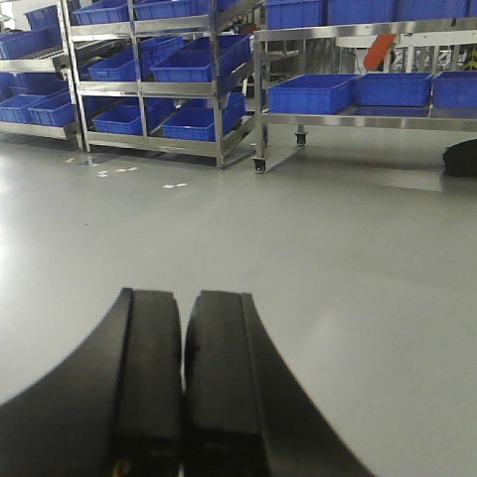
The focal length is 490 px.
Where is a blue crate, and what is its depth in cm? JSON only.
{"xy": [377, 88], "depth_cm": 289.5}
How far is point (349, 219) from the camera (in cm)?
227.2
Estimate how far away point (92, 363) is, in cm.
8.6
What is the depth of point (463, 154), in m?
2.665
